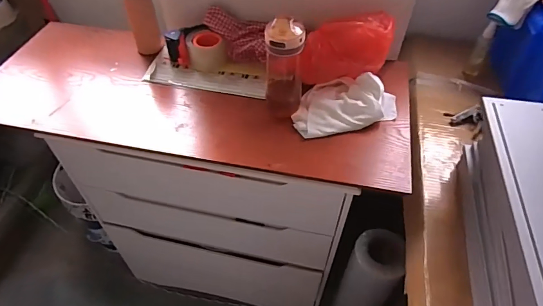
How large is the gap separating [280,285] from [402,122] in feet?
2.874

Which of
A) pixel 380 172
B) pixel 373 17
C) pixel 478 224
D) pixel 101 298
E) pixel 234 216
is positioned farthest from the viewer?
pixel 101 298

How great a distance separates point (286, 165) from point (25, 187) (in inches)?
51.77

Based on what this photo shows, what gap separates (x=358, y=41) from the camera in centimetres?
76.5

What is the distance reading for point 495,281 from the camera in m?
0.545

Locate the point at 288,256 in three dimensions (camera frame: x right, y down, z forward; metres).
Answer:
(0.045, 0.281, 1.010)

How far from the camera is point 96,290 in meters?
1.343

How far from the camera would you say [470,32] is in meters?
1.159

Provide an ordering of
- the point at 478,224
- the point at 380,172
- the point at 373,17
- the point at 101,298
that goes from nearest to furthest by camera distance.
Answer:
the point at 478,224 < the point at 380,172 < the point at 373,17 < the point at 101,298

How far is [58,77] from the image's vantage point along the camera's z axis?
927mm

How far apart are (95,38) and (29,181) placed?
2.794 feet

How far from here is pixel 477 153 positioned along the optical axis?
2.321 ft

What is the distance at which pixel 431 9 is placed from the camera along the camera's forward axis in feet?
3.811

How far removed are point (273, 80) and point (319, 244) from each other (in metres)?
0.419

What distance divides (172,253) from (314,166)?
90.0 centimetres

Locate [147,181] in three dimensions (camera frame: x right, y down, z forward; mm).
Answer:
(-313, 73, 933)

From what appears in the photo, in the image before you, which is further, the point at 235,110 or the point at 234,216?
the point at 234,216

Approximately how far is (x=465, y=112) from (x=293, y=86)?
0.413 meters

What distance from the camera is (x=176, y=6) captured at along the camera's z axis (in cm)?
97.9

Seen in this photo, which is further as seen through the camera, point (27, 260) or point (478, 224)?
point (27, 260)

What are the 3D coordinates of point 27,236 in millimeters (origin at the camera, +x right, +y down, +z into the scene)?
(-983, 336, 1465)

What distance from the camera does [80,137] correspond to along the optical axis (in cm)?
83.6

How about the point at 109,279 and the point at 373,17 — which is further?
the point at 109,279
